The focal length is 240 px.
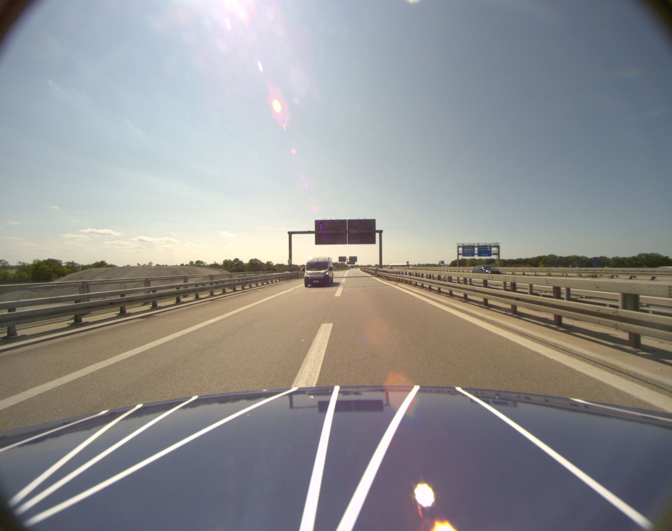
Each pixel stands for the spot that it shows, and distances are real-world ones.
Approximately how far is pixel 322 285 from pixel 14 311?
1423cm

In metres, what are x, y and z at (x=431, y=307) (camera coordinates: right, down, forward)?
(3.48, 1.47, 8.74)

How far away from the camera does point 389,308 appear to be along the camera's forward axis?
9.12 meters

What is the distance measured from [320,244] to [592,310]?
34.5 metres

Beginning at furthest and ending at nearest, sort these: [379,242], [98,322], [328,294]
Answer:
[379,242], [328,294], [98,322]

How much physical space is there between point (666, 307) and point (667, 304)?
0.05 m

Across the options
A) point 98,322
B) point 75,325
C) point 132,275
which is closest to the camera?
point 75,325

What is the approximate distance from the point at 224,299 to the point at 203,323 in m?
5.91

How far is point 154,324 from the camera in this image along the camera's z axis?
7.58 metres

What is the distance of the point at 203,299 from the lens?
12.6 metres

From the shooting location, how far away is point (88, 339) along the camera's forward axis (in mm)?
6090

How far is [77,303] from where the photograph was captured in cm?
672

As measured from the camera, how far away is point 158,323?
7.63 meters

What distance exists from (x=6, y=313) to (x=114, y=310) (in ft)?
7.46

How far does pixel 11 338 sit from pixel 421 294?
13.8 meters

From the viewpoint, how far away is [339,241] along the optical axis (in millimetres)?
38871

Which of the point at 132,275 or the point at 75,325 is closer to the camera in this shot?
the point at 75,325

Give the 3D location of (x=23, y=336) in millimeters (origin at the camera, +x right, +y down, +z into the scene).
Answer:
(-7899, 1718, 5946)

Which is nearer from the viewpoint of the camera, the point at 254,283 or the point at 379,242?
the point at 254,283

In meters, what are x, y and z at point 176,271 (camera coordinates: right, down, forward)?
(-48.48, 1.01, 71.05)

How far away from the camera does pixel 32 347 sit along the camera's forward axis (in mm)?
5279

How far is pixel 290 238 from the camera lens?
3845 cm

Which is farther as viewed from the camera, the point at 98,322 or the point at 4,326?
the point at 98,322
